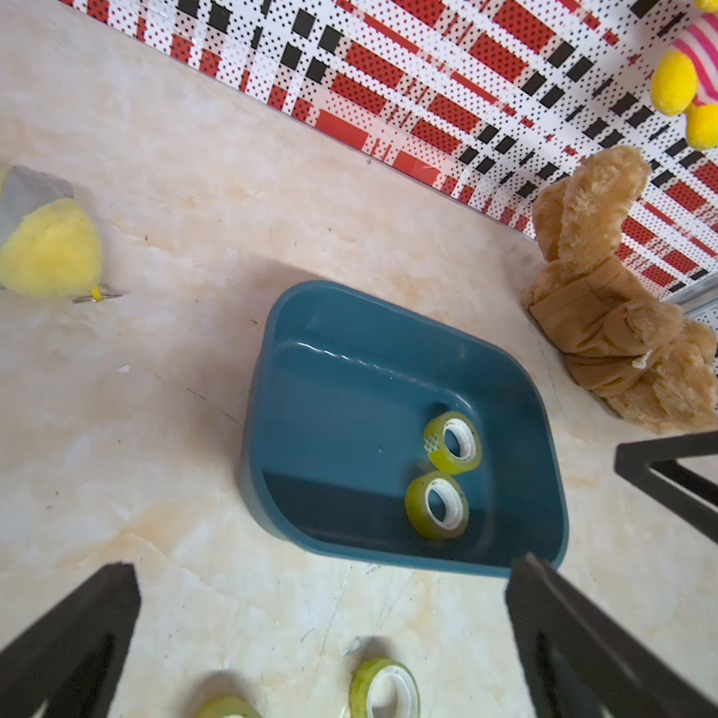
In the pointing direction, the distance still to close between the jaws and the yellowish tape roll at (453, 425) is 0.23 metres.
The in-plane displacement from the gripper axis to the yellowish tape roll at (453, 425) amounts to 0.12 metres to the right and 0.12 metres down.
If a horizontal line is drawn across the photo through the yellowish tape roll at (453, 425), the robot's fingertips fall below it.
